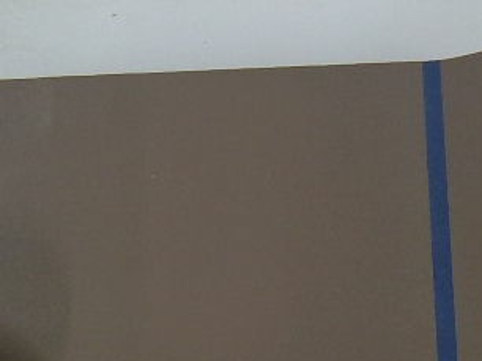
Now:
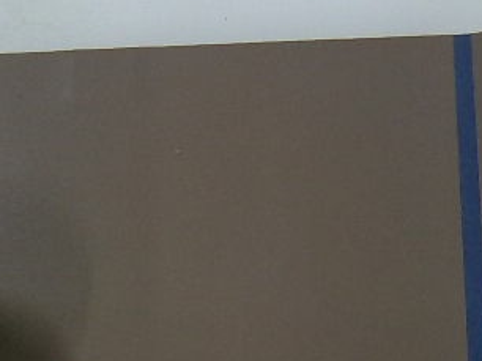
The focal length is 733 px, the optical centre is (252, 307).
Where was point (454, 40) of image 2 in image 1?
[423, 66]
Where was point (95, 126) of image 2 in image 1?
[74, 152]
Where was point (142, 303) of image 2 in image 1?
[120, 326]
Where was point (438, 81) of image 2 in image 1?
[409, 106]
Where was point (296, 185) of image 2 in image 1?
[271, 209]
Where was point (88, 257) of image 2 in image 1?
[68, 281]
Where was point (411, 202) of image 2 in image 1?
[383, 225]
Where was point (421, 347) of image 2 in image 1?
out of view
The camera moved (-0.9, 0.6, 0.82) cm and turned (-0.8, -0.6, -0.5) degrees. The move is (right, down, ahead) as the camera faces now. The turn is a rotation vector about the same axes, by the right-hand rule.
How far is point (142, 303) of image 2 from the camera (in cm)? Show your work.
Same point in image 1: (120, 326)
Lens distortion: small
Corrected for the turn = (120, 326) rotated by (0.8, 0.6, 0.5) degrees = (128, 315)
Disparity in x = 128 - 142 = -14 px
Pixels from centre = 128 - 252 = -124 px
Depth = (focal length × move right - pixels from centre × move ahead) / disparity = (733 × (-0.9) - (-124) × 0.82) / (-14) = (-659.7 - (-101.68)) / (-14) = -558.02 / (-14) = 39.9 cm
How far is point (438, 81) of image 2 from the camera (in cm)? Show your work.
Same point in image 1: (409, 106)
Lens distortion: small
Corrected for the turn = (409, 106) rotated by (0.8, 0.6, 0.5) degrees = (419, 96)
Disparity in x = 419 - 438 = -19 px
Pixels from centre = 419 - 252 = 167 px
Depth = (focal length × move right - pixels from centre × move ahead) / disparity = (733 × (-0.9) - 167 × 0.82) / (-19) = (-659.7 - 136.94) / (-19) = -796.64 / (-19) = 41.9 cm
